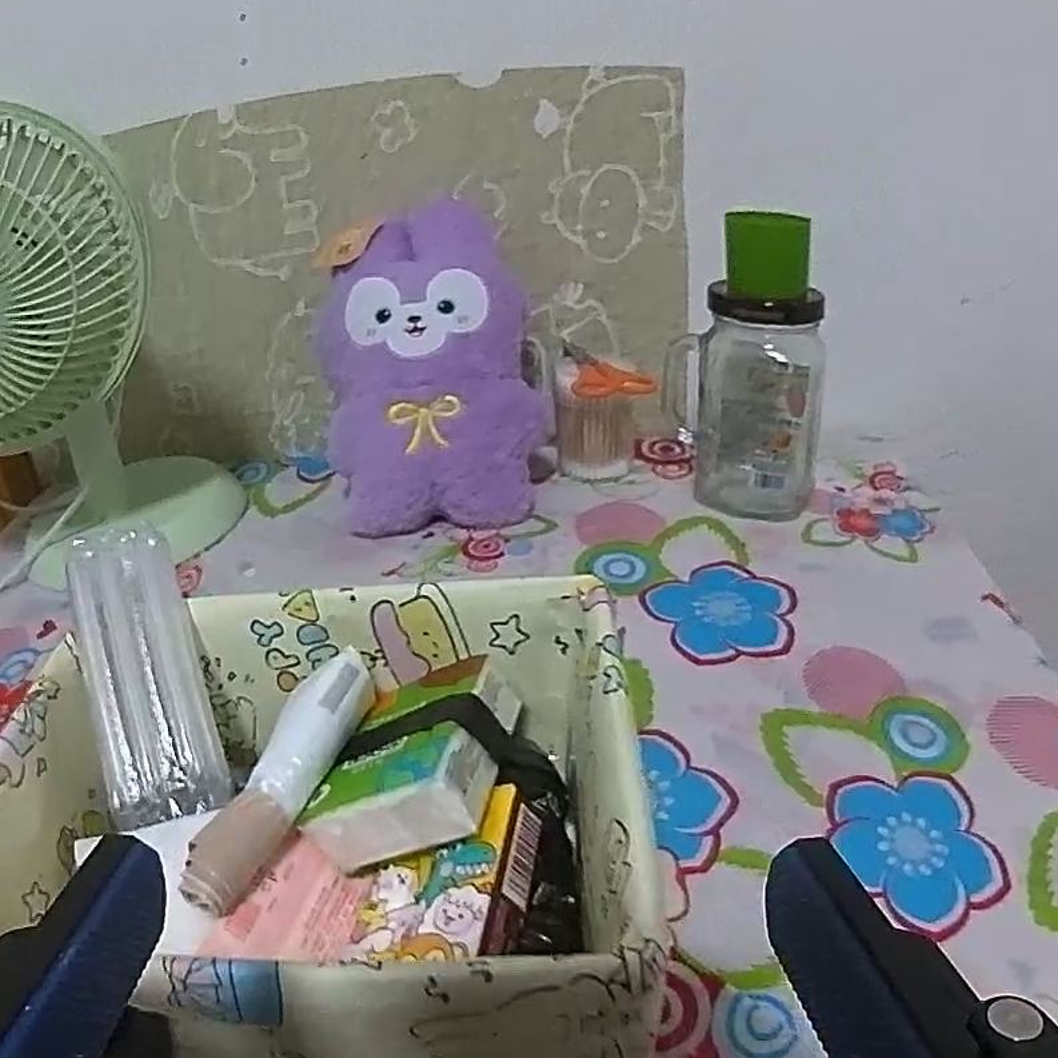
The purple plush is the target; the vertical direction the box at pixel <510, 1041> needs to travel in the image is up.
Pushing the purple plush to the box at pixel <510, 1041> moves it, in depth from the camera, closer
